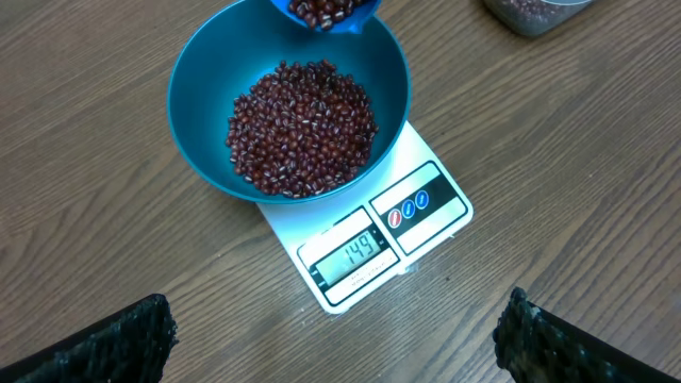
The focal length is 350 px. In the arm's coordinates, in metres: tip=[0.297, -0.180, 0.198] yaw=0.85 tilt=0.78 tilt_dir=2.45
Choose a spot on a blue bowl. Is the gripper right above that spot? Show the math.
Blue bowl: at (249, 37)
Where the gripper would land: (348, 309)
Offset right in the image ≈ -0.081 m
Offset up in the image ≈ 0.211 m
Image right, in the arm's axes = (cos(yaw), sin(yaw)) = (cos(0.85), sin(0.85)) = (0.660, 0.751)
Image up, in the arm's axes = (-sin(yaw), cos(yaw)) = (-0.751, 0.660)
Move = offset right · image right + offset up · image up = -0.081 · (0.660, 0.751) + 0.211 · (-0.751, 0.660) = (-0.212, 0.078) m
New position = tip + move = (0.297, -0.180) + (-0.212, 0.078) = (0.085, -0.102) m
Distance to move = √((-0.212)² + 0.078²) = 0.226 m
Lined up (within 0.02 m)? 0.226 ≥ 0.02, so no
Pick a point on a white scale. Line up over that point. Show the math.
White scale: at (355, 234)
Where the gripper would land: (348, 309)
Offset right in the image ≈ 0.007 m
Offset up in the image ≈ 0.061 m
Image right, in the arm's axes = (cos(yaw), sin(yaw)) = (cos(0.85), sin(0.85)) = (0.660, 0.751)
Image up, in the arm's axes = (-sin(yaw), cos(yaw)) = (-0.751, 0.660)
Move = offset right · image right + offset up · image up = 0.007 · (0.660, 0.751) + 0.061 · (-0.751, 0.660) = (-0.041, 0.046) m
New position = tip + move = (0.297, -0.180) + (-0.041, 0.046) = (0.256, -0.134) m
Distance to move = √((-0.041)² + 0.046²) = 0.062 m
Lined up before moving (within 0.02 m)? 0.062 ≥ 0.02, so no
